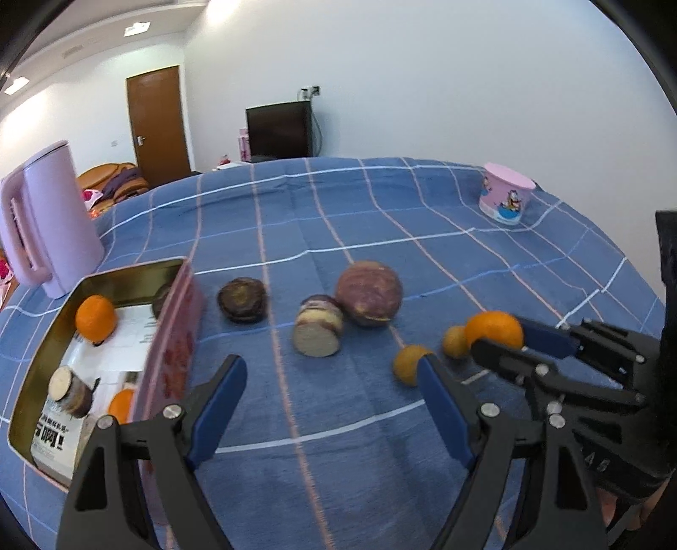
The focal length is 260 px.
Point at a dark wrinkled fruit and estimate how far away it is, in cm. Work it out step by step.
Location: (243, 300)
Endpoints: (242, 277), (242, 323)
Size in the image = 323 - 277 = 46 px
Actual size ≈ 3.6 cm
Depth = focal length * actual size / size in the image = 260 * 3.6 / 46 = 20.3 cm
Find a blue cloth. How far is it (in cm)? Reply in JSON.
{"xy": [332, 455], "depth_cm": 12.2}
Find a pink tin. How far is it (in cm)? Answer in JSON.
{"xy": [506, 190], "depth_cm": 32.9}
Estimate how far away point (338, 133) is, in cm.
140.3
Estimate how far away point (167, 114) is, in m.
2.694
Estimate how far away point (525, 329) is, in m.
0.129
